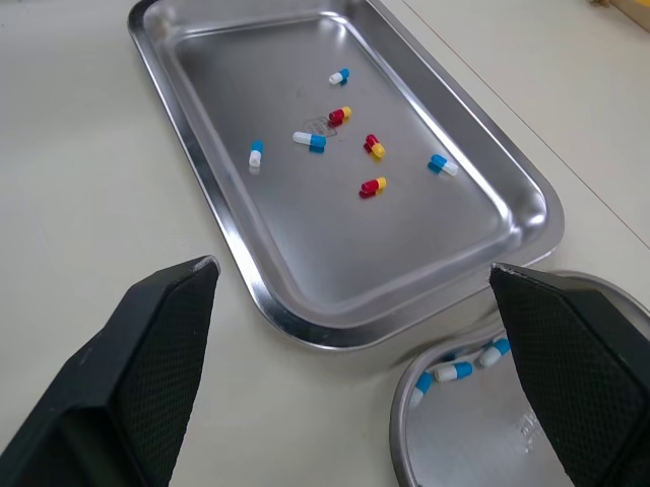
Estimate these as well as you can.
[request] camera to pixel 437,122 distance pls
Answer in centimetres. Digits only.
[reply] 30.7
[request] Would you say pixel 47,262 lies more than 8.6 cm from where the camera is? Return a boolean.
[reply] true
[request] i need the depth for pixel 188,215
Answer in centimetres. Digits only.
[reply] 23.4
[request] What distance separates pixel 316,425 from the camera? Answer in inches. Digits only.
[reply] 7.3
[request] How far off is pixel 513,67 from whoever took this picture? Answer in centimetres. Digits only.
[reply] 37.2
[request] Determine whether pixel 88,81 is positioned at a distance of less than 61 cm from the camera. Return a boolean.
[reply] true
